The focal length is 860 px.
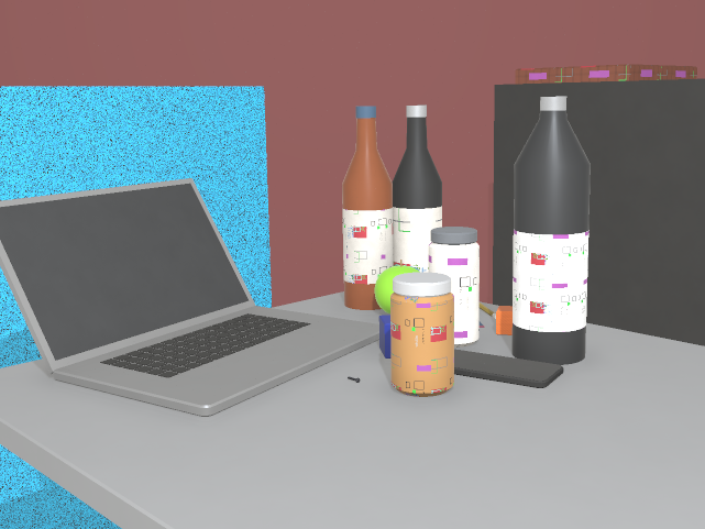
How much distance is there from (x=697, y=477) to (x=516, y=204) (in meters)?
0.400

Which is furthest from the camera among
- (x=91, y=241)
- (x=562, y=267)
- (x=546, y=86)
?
(x=546, y=86)

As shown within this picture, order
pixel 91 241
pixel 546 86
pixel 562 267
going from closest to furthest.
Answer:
pixel 562 267 → pixel 91 241 → pixel 546 86

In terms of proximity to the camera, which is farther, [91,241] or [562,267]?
[91,241]

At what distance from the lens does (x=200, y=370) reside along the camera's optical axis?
38.55 inches

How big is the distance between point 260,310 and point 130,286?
0.661ft

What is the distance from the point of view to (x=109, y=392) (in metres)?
0.940

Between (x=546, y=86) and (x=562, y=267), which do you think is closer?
(x=562, y=267)

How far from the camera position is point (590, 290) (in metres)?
1.548

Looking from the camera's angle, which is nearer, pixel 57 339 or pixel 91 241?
pixel 57 339

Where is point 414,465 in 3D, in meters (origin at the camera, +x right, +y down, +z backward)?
(0.053, 0.173, -0.742)

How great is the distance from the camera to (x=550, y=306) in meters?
0.994

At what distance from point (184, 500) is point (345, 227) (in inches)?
25.79

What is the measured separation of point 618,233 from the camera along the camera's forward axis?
58.63 inches

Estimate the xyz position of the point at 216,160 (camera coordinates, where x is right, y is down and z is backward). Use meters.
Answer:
(-0.254, -0.195, -1.606)

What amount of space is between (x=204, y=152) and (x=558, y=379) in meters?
0.874

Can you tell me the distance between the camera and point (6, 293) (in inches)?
53.94

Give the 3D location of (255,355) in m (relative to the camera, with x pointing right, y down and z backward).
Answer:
(-0.115, 0.109, -1.029)

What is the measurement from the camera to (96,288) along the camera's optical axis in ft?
3.562

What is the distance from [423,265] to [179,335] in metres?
0.381

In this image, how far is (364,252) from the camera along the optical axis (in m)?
1.271

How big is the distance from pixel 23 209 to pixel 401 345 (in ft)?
1.660

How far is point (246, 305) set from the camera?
49.90 inches
